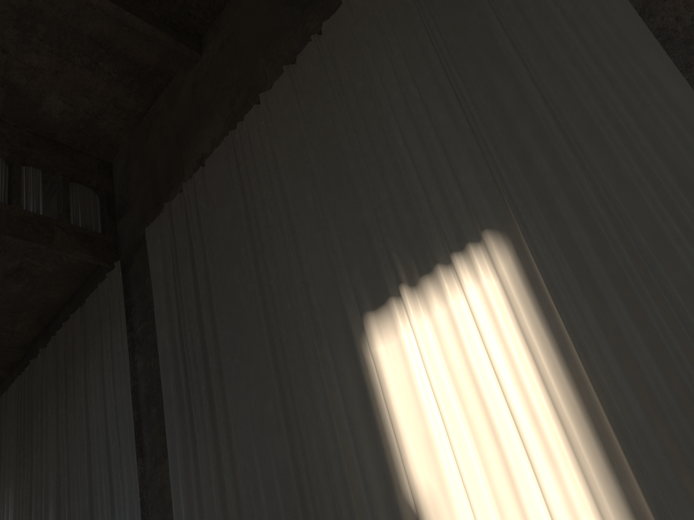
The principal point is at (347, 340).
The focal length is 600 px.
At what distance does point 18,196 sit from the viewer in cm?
1073

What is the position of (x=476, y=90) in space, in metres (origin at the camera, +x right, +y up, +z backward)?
(1.30, 2.52, -6.00)

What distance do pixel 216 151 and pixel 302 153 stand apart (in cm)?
223

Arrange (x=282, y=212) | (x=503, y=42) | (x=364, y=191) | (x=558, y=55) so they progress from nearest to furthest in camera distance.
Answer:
(x=558, y=55) → (x=503, y=42) → (x=364, y=191) → (x=282, y=212)

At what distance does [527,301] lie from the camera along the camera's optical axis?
5.19 metres

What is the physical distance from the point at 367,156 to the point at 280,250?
65.9 inches

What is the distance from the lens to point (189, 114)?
10682 millimetres

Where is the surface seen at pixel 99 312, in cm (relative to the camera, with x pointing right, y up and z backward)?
(-475, 54, -1146)

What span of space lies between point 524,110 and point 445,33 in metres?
1.55

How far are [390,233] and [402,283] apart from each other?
25.5 inches

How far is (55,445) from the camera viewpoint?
11.7 m

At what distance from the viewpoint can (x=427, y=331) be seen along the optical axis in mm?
5915

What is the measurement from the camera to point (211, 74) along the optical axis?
1037cm

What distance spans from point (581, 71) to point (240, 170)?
5.09 meters

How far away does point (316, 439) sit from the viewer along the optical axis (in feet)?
22.0

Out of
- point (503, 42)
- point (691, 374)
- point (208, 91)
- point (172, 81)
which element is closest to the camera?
point (691, 374)

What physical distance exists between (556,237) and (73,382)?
32.4 ft

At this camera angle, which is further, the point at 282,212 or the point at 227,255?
the point at 227,255

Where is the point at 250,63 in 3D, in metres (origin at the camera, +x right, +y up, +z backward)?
(-1.54, 4.43, -9.51)

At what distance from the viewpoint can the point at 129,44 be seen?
10621 mm

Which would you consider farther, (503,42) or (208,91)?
(208,91)

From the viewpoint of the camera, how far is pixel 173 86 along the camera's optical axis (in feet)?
37.2

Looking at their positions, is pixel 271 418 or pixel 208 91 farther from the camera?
pixel 208 91
